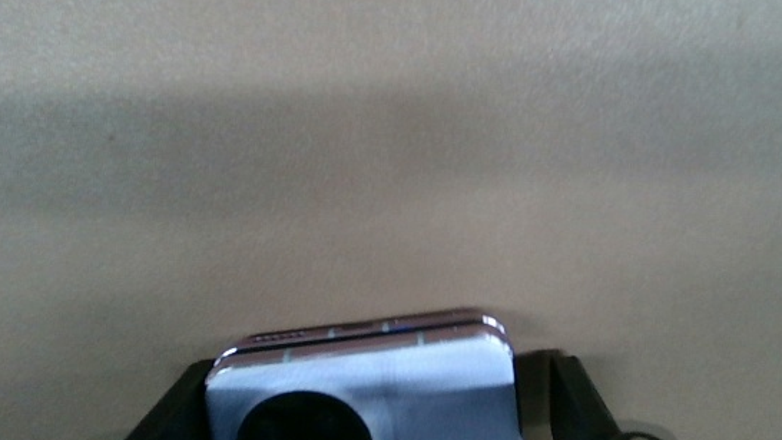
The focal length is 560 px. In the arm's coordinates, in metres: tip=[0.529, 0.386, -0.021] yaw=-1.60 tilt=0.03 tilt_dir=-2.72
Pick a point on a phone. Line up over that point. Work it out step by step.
Phone: at (364, 422)
Where the gripper would land: (388, 367)
Error right in the picture: about -0.003 m
Error up in the picture: about 0.006 m (measured in the arm's xy plane; from this camera angle, the point appears below the landing spot)
Picture right, in the arm's axes = (cos(yaw), sin(yaw)) = (cos(-1.60), sin(-1.60)) = (-0.029, -1.000)
Picture up, in the arm's axes = (-sin(yaw), cos(yaw)) = (1.000, -0.029)
Move = error right * picture right + error up * picture up = -0.003 * (-0.029, -1.000) + 0.006 * (1.000, -0.029) = (0.006, 0.003) m
Goal = tip + move = (0.529, 0.386) + (0.006, 0.003) = (0.535, 0.389) m
Distance to move = sqrt(0.006^2 + 0.003^2) = 0.007 m
Lined up already (within 0.02 m)? 0.007 < 0.02, so yes
